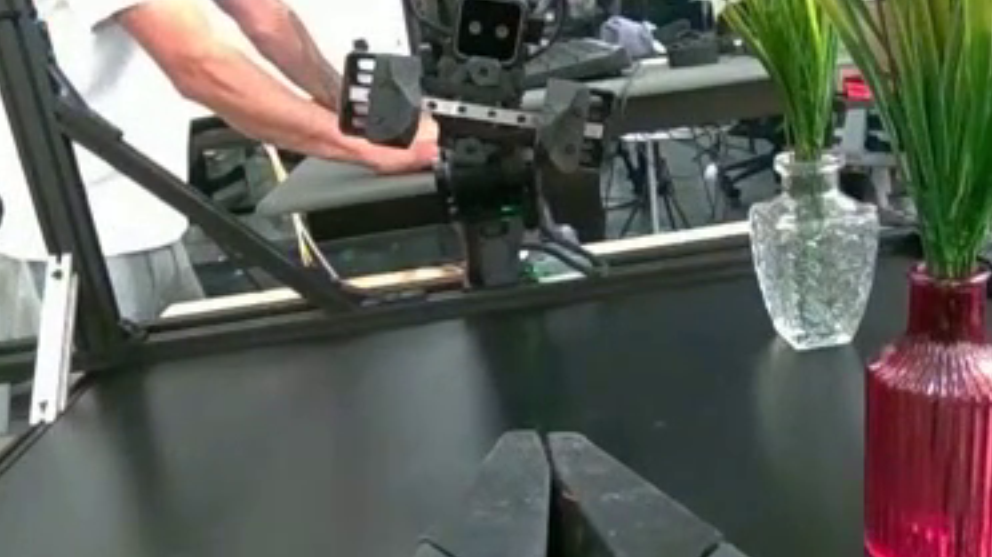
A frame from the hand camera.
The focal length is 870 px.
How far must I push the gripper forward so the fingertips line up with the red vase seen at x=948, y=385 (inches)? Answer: 8.0 inches
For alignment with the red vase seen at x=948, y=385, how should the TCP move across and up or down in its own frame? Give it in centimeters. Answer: right: 16.9 centimeters, down: 8.3 centimeters
